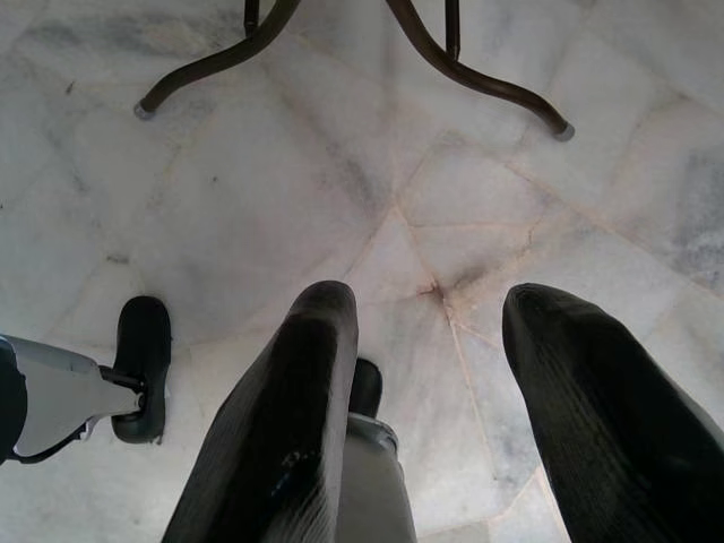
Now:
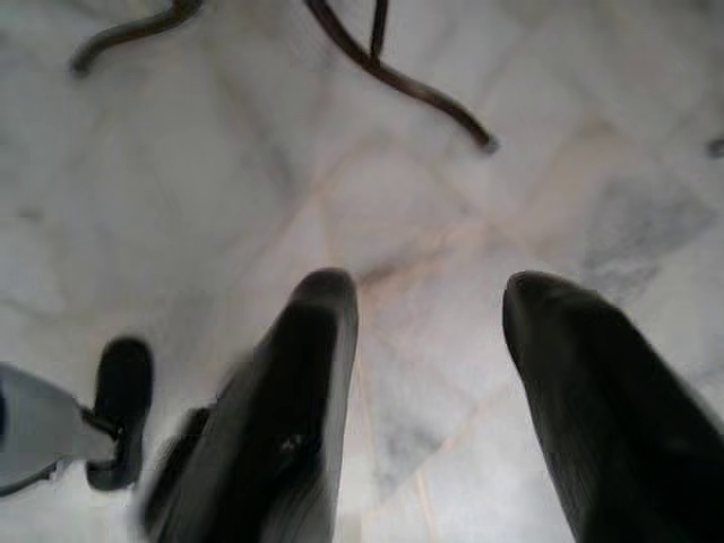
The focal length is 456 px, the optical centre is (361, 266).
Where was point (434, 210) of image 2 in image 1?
[518, 206]
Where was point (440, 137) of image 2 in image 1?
[513, 131]
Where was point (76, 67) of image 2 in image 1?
[145, 109]
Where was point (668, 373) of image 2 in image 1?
on the gripper
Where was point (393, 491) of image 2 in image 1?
[515, 493]
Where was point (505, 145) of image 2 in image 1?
[579, 130]
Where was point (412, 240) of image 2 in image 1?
[499, 238]
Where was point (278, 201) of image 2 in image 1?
[361, 216]
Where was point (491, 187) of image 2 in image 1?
[572, 175]
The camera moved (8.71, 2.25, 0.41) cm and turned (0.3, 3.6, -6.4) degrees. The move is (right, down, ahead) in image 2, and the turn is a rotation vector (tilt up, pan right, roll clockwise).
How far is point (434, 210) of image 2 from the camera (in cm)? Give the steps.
Match in image 1: (518, 206)
Lens distortion: small
With the camera's turn undone = (518, 206) rotated by (-0.3, -3.6, 6.4) degrees = (492, 226)
Shift in x = 492 − 434 = 58 px
Pixels from centre = 492 − 361 = 131 px
Depth = (focal length × move right − pixels from centre × move ahead) ÷ shift = (456 × 8.71 − 131 × 0.41) ÷ 58 = (3971.76 − 53.71) ÷ 58 = 3918.05 ÷ 58 = 67.6 cm
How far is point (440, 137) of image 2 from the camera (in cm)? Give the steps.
Match in image 1: (513, 131)
Lens distortion: small
With the camera's turn undone = (513, 131) rotated by (-0.3, -3.6, 6.4) degrees = (495, 152)
Shift in x = 495 − 440 = 55 px
Pixels from centre = 495 − 361 = 134 px
Depth = (focal length × move right − pixels from centre × move ahead) ÷ shift = (456 × 8.71 − 134 × 0.41) ÷ 55 = (3971.76 − 54.94) ÷ 55 = 3916.82 ÷ 55 = 71.2 cm
